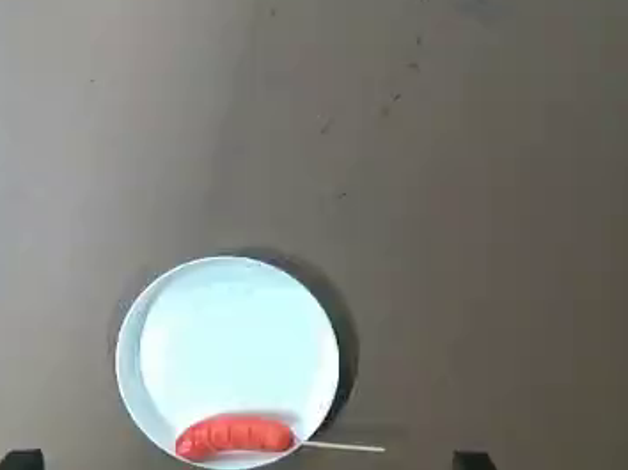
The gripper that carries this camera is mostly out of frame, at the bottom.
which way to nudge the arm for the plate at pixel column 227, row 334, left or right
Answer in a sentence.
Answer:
Aligning the TCP with the plate at pixel column 227, row 334 requires a shift to the left.
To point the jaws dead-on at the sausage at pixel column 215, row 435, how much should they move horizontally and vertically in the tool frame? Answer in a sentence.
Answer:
To line the gripper up with the sausage at pixel column 215, row 435 in its own frame, it should move 55 mm to the left and 171 mm down.
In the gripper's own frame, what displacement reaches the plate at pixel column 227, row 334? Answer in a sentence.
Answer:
The TCP reaches the plate at pixel column 227, row 334 after a tool-frame translation of 46 mm to the left, 91 mm down and 412 mm forward.
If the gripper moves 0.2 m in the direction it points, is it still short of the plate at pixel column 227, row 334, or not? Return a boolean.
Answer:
true
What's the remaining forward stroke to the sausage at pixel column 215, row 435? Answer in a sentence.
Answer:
Counting only the direction the gripper points, the sausage at pixel column 215, row 435 is ahead of the jaw tips by 391 mm.
